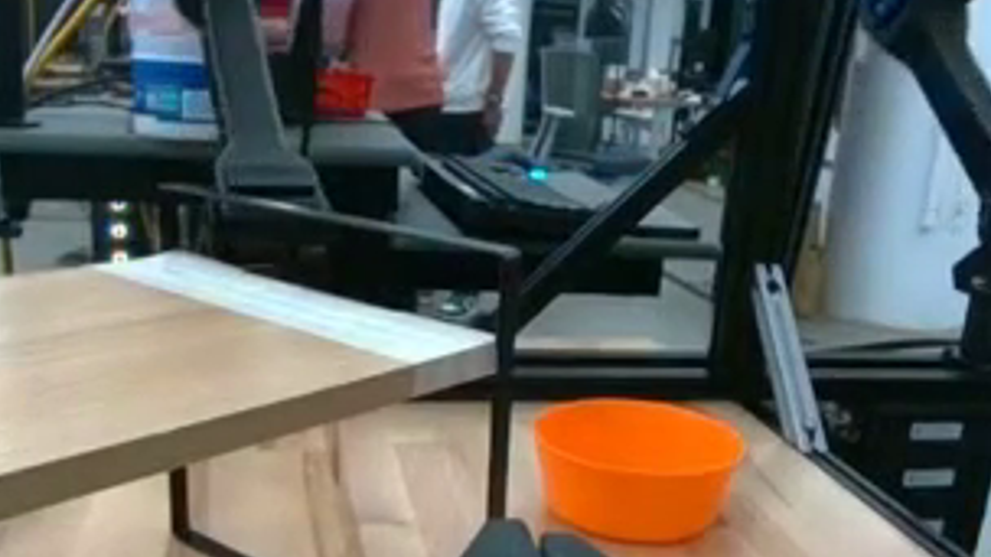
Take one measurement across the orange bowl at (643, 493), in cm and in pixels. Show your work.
True size ≈ 9.6 cm
Edge pixels: (542, 463), (727, 479)
Size in pixels = √((727 − 542)² + (479 − 463)²) = 186 px
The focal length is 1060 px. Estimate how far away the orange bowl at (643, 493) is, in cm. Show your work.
Distance from the camera = focal length × true size / size in pixels = 1060 × 9.6 / 186 = 54.7 cm
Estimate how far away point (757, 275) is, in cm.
72.7
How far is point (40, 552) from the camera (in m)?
0.491
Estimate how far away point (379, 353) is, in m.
0.372
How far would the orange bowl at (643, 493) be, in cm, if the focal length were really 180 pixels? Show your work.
Distance from the camera = focal length × true size / size in pixels = 180 × 9.6 / 186 = 9.3 cm
